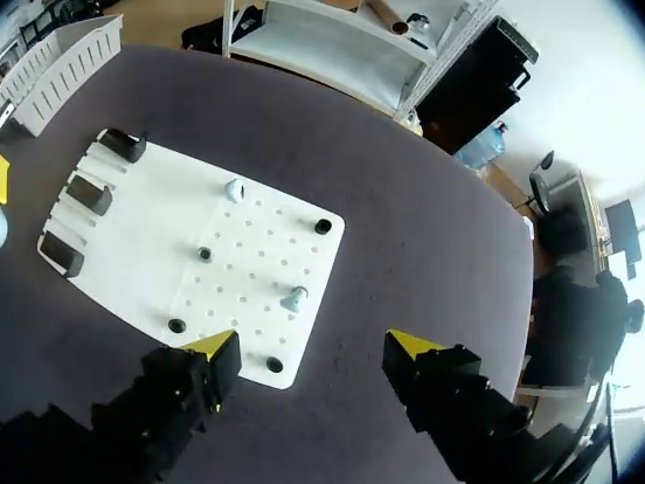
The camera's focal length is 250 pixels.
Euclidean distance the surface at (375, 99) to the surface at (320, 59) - 43.5 cm
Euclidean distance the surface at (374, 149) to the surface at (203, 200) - 20.0 cm
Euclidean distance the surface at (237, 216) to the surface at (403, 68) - 175.8 cm
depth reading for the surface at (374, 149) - 27.8 cm
